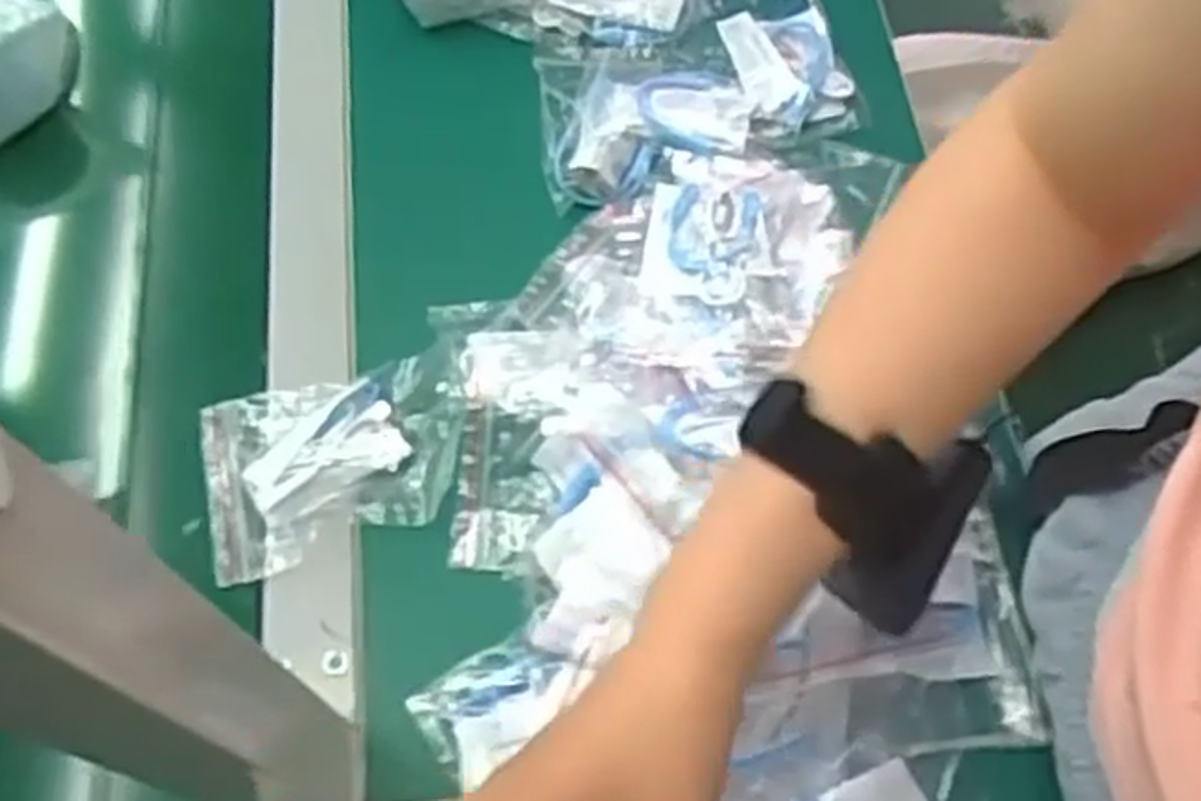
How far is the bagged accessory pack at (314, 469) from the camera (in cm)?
55.7
